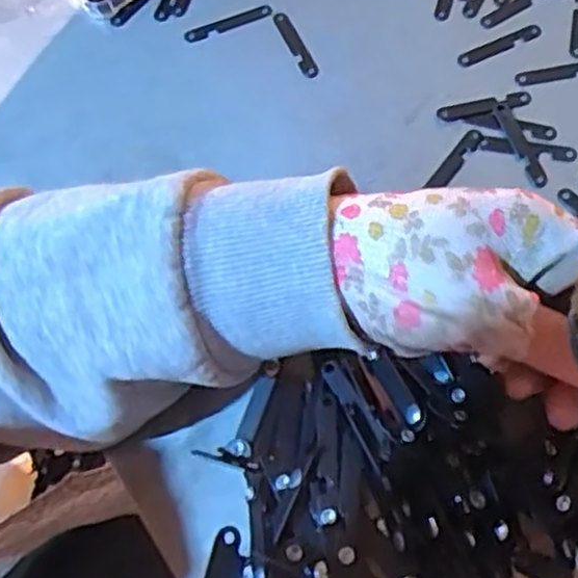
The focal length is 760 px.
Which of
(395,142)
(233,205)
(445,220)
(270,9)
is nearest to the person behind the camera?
(445,220)

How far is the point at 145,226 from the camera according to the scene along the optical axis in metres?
0.279

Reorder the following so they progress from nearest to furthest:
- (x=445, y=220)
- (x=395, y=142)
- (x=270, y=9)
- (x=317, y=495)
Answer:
(x=445, y=220), (x=317, y=495), (x=395, y=142), (x=270, y=9)

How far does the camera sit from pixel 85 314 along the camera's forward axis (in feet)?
0.953

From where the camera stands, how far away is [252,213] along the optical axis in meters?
0.280

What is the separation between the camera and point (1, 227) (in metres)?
0.312

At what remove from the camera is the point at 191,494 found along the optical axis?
34.5cm

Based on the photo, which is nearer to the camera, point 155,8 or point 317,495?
point 317,495

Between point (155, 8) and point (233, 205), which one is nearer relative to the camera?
point (233, 205)

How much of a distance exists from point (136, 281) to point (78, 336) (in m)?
0.031

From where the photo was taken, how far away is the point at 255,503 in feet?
1.075

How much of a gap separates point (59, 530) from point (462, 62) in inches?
15.10

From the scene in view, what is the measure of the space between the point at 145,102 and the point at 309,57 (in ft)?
0.307

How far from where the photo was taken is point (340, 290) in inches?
10.61

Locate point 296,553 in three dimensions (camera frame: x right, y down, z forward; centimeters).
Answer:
(0.5, 9.9, 30.6)

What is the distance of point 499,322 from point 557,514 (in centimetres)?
8.8

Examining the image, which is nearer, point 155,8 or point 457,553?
point 457,553

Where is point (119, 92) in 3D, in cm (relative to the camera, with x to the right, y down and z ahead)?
(-9.3, -11.0, 43.0)

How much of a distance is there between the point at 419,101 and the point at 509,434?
0.182 meters

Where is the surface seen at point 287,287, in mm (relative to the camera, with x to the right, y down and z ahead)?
(0, -1, 274)

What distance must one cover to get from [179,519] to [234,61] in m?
0.240

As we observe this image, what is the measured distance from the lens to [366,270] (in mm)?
261

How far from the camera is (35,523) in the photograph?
1.696 ft
